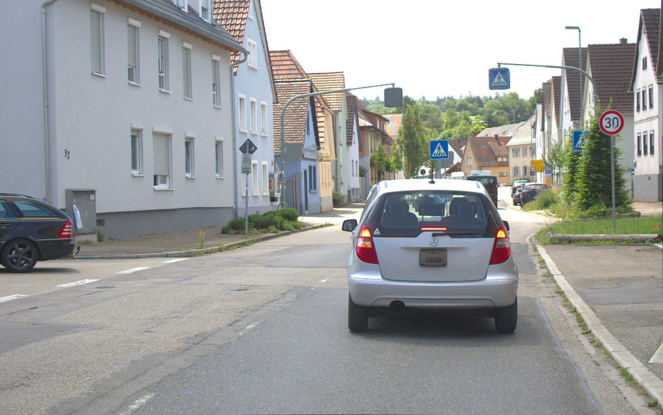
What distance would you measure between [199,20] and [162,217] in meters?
6.76

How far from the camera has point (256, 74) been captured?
47.4m

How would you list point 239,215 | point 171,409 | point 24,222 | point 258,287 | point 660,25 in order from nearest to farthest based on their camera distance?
point 171,409 < point 258,287 < point 24,222 < point 239,215 < point 660,25

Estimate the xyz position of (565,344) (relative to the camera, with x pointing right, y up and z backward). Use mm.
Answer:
(2352, -1391, -11781)

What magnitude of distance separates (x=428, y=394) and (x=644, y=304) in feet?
21.4

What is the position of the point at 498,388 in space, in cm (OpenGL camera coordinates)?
(131, -142, -916)

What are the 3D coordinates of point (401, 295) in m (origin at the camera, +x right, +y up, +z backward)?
(0.72, -0.91, -11.77)

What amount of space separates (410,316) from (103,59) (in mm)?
20550

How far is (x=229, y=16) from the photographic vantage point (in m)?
46.8

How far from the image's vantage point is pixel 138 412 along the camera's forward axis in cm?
808

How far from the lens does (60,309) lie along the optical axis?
14775 millimetres

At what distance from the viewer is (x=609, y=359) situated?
10.7 metres

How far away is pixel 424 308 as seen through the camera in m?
11.7

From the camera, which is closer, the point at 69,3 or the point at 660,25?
the point at 69,3

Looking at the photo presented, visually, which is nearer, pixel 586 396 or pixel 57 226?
pixel 586 396

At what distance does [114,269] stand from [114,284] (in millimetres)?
3548

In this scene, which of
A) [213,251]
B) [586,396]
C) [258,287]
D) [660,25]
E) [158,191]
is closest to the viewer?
[586,396]

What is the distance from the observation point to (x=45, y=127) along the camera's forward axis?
28.8 meters

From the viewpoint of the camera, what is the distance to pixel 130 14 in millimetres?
32696

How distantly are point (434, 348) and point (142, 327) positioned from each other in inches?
130

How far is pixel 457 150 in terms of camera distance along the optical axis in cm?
4682

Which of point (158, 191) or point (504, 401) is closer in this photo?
point (504, 401)

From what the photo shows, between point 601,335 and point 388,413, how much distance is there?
484 cm
